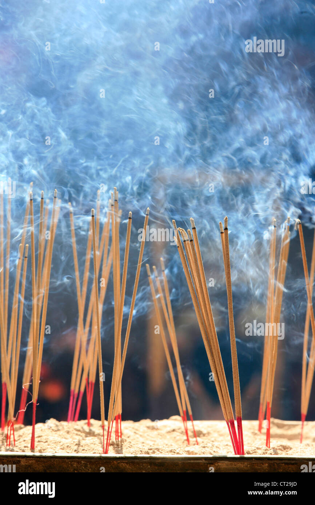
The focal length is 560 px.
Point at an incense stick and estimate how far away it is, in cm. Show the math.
Location: (99, 327)
Edge pixels: (93, 208), (103, 451)
Apparent size = √((103 − 93)² + (451 − 208)²) = 243 px
Actual size ≈ 27.0 cm
Depth = focal length × actual size ÷ apparent size = 560 × 27.0 ÷ 243 = 62.2 cm
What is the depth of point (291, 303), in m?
0.707
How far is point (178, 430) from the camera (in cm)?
69.5
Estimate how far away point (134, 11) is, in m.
0.716
